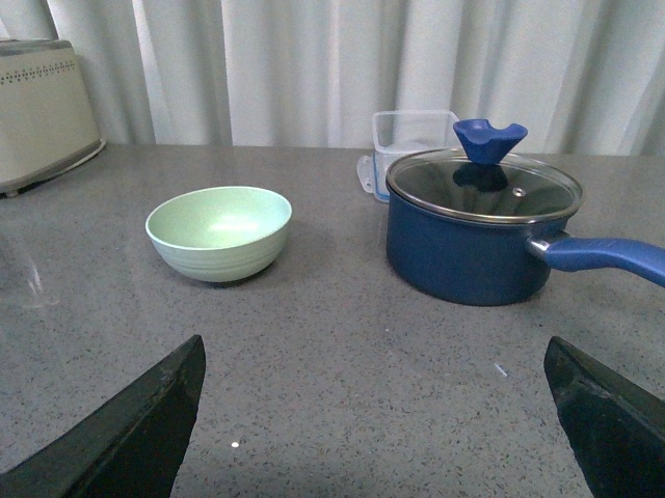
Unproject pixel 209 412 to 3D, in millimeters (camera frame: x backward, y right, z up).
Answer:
(-266, -80, -102)

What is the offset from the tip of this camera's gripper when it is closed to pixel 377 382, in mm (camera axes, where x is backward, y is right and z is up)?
(-187, 23, -67)

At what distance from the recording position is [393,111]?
0.76 m

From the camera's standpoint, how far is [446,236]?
33.3 centimetres

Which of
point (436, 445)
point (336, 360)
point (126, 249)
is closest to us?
point (436, 445)

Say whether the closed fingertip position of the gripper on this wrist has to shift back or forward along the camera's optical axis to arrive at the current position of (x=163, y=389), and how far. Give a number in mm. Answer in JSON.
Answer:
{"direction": "back", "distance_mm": 22}

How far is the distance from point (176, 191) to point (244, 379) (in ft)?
1.28

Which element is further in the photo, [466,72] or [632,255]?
[466,72]

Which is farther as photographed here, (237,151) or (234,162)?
(237,151)

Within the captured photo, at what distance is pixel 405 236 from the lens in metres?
0.37

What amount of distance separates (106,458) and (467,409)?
24.8cm

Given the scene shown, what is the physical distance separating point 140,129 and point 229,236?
48.2cm

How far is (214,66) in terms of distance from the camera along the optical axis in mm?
742

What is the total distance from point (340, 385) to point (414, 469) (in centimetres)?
7.4

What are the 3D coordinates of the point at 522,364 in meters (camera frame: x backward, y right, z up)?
(-0.302, 0.139, -0.081)

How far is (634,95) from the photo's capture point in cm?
69.1

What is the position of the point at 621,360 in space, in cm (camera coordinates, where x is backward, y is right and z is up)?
(-30.7, 21.7, -8.0)

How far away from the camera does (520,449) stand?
24.2cm

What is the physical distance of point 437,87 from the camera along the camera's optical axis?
27.42 inches

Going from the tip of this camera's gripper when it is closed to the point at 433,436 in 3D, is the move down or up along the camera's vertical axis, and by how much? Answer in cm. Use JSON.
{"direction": "down", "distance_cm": 8.9}

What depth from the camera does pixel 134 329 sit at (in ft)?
1.10

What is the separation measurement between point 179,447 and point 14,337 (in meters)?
0.33

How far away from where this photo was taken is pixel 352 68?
700mm

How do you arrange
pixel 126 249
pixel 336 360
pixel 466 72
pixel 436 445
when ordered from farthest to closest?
pixel 466 72
pixel 126 249
pixel 336 360
pixel 436 445

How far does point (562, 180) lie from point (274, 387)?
304 mm

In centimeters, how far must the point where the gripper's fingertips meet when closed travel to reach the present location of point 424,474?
17.0

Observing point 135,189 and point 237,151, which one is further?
point 237,151
